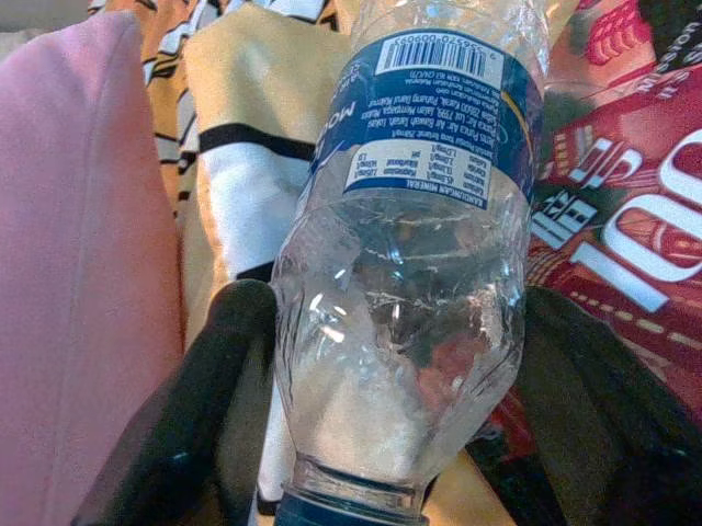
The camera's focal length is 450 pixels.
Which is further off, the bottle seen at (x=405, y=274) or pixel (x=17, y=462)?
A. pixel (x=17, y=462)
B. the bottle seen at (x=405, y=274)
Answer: A.
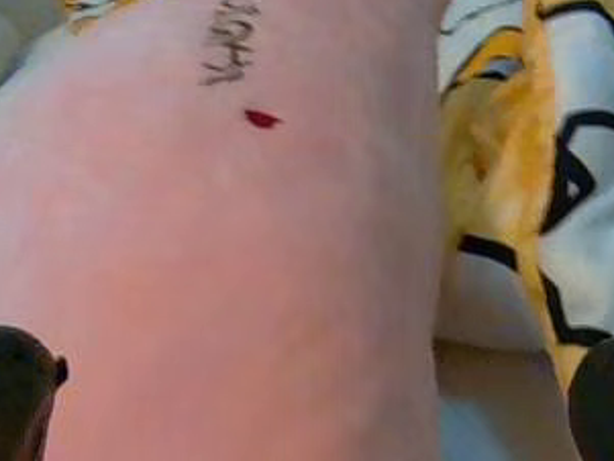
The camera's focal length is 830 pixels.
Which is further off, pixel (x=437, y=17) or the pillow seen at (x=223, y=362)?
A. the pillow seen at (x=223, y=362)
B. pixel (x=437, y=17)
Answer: B.
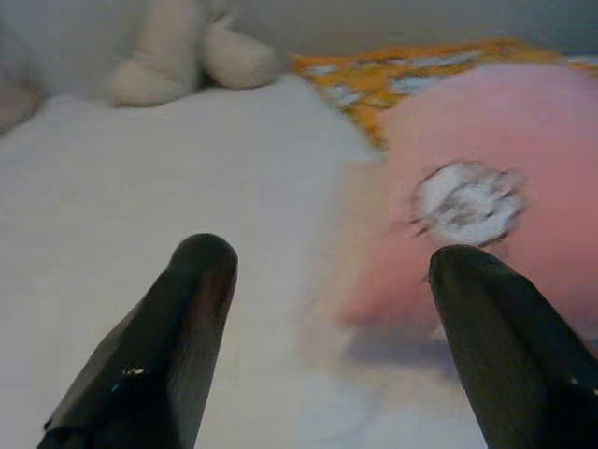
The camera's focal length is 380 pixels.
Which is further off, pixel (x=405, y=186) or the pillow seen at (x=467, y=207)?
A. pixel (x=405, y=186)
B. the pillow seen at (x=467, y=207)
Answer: A.
